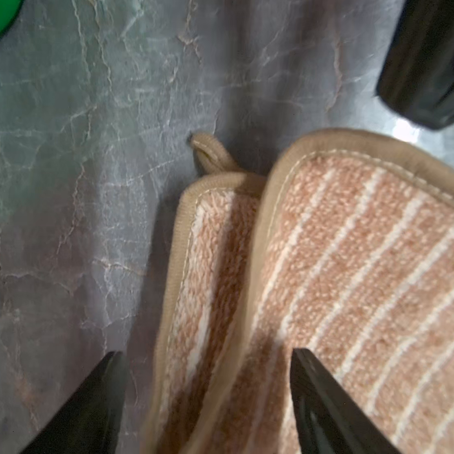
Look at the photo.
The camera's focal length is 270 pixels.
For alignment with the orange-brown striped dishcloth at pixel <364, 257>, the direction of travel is right.
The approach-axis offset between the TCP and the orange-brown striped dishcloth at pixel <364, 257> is 0.020m.
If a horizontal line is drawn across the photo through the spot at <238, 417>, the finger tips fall above it.
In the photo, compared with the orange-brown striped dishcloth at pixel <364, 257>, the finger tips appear lower.
